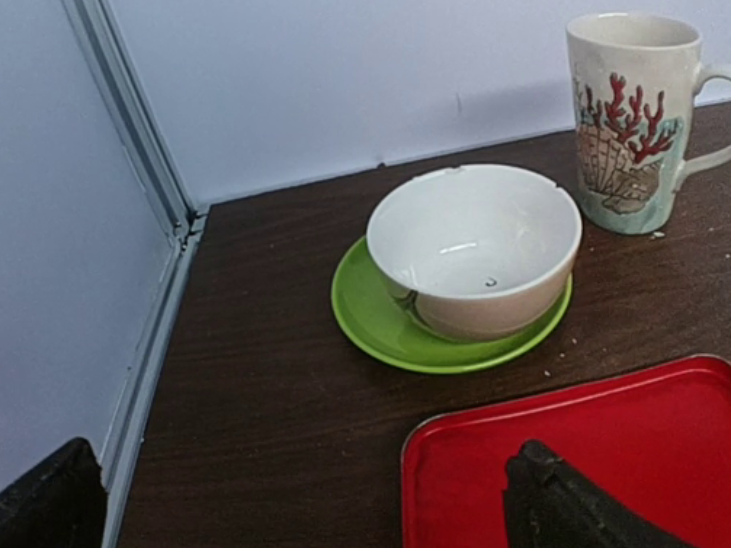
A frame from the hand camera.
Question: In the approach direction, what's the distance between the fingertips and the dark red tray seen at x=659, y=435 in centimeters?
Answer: Approx. 5.8 cm

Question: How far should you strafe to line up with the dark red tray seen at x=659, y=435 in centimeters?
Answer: 17.5 cm to the right

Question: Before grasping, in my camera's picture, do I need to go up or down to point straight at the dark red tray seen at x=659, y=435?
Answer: Down

